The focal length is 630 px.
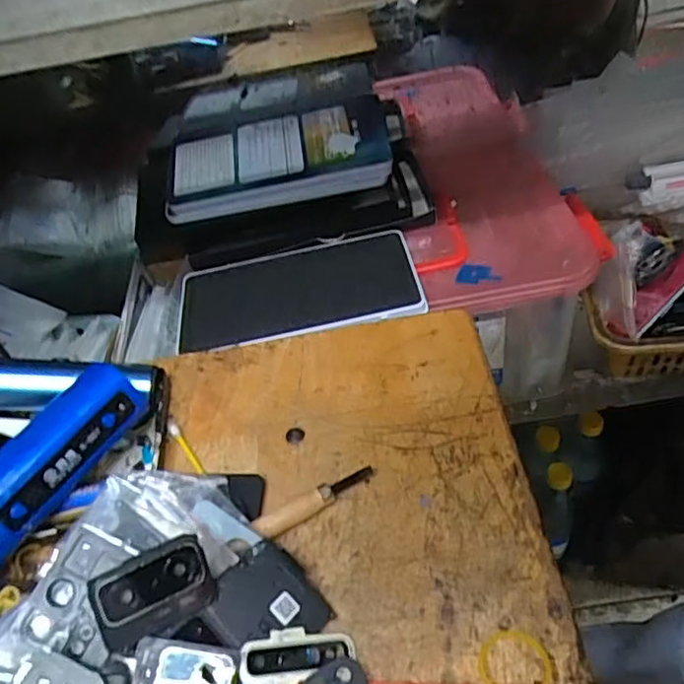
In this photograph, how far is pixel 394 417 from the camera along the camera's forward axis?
0.35m

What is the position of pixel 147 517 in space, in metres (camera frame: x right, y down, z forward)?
(-0.086, 0.078, 0.277)

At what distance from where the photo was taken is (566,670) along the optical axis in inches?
9.71

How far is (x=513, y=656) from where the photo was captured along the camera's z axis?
0.25 metres

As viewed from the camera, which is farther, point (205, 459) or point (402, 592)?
point (205, 459)

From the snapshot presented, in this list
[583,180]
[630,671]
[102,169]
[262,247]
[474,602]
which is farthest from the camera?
[102,169]

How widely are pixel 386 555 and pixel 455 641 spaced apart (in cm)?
4.8

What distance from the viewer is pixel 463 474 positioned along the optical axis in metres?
0.32

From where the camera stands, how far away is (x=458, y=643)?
0.854 ft

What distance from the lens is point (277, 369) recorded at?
0.39 m

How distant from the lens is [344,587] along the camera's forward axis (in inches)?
11.21

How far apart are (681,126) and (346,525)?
427mm

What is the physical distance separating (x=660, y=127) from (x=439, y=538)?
406 mm

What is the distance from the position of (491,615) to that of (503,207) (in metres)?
0.35

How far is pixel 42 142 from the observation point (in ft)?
2.29

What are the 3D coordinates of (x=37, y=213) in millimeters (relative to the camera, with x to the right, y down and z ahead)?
(-333, -141, 685)

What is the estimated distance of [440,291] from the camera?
45.8cm

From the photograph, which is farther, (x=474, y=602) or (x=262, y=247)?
(x=262, y=247)

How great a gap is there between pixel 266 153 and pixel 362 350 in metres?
0.20

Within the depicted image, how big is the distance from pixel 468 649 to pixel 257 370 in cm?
20.1

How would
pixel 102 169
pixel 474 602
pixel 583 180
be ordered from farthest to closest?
pixel 102 169 → pixel 583 180 → pixel 474 602

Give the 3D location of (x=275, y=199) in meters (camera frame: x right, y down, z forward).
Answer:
(-0.050, -0.108, 0.474)

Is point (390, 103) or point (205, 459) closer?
point (205, 459)
